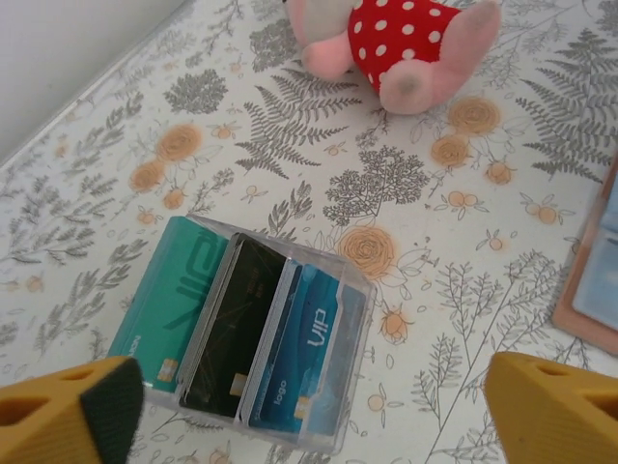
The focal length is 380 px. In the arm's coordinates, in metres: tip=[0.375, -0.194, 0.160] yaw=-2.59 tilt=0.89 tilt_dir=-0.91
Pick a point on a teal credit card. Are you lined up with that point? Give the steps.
Teal credit card: at (157, 326)
Spot straight below the gripper: (348, 396)
Error right in the picture: about -0.096 m
Error up in the picture: about 0.033 m
Picture right, in the arm's axes = (cos(yaw), sin(yaw)) = (cos(-2.59), sin(-2.59)) = (-0.852, -0.524)
Picture up, in the arm's axes = (-sin(yaw), cos(yaw)) = (0.524, -0.852)
Move = error right * picture right + error up * picture up = -0.096 * (-0.852, -0.524) + 0.033 * (0.524, -0.852) = (0.099, 0.022) m
Goal = tip + move = (0.375, -0.194) + (0.099, 0.022) = (0.474, -0.172) m
Length of the move = sqrt(0.099^2 + 0.022^2) = 0.101 m
Lined up (within 0.02 m)? 0.101 >= 0.02, so no
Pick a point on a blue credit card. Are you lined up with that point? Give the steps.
Blue credit card: at (293, 384)
Spot straight below the gripper: (348, 396)
Error right in the picture: about -0.027 m
Error up in the picture: about 0.005 m
Picture right, in the arm's axes = (cos(yaw), sin(yaw)) = (cos(-2.59), sin(-2.59)) = (-0.852, -0.524)
Picture up, in the arm's axes = (-sin(yaw), cos(yaw)) = (0.524, -0.852)
Move = error right * picture right + error up * picture up = -0.027 * (-0.852, -0.524) + 0.005 * (0.524, -0.852) = (0.026, 0.010) m
Goal = tip + move = (0.375, -0.194) + (0.026, 0.010) = (0.401, -0.184) m
Length of the move = sqrt(0.026^2 + 0.010^2) = 0.028 m
Lined up (within 0.02 m)? 0.028 >= 0.02, so no
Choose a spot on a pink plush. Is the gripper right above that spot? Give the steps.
Pink plush: at (417, 48)
Spot straight below the gripper: (348, 396)
Error right in the picture: about 0.064 m
Error up in the picture: about 0.225 m
Picture right, in the arm's axes = (cos(yaw), sin(yaw)) = (cos(-2.59), sin(-2.59)) = (-0.852, -0.524)
Picture up, in the arm's axes = (-sin(yaw), cos(yaw)) = (0.524, -0.852)
Move = error right * picture right + error up * picture up = 0.064 * (-0.852, -0.524) + 0.225 * (0.524, -0.852) = (0.063, -0.225) m
Goal = tip + move = (0.375, -0.194) + (0.063, -0.225) = (0.438, -0.419) m
Length of the move = sqrt(0.063^2 + (-0.225)^2) = 0.234 m
Lined up (within 0.02 m)? 0.234 >= 0.02, so no
